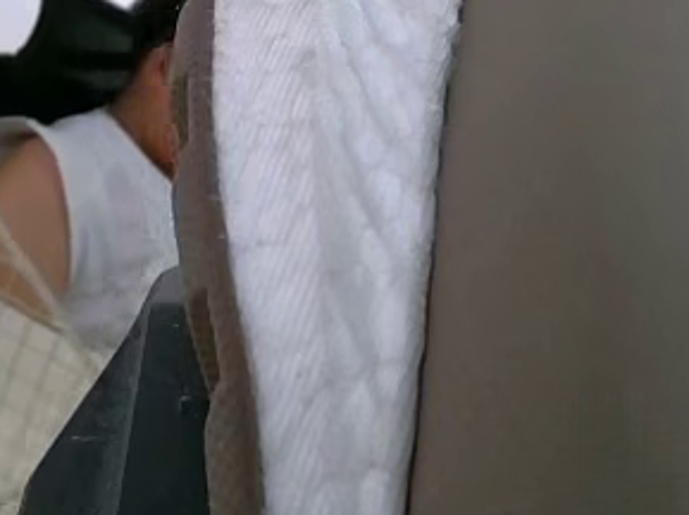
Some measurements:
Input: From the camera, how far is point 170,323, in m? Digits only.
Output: 0.073
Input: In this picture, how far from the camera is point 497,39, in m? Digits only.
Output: 0.069
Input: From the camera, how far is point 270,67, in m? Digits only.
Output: 0.064
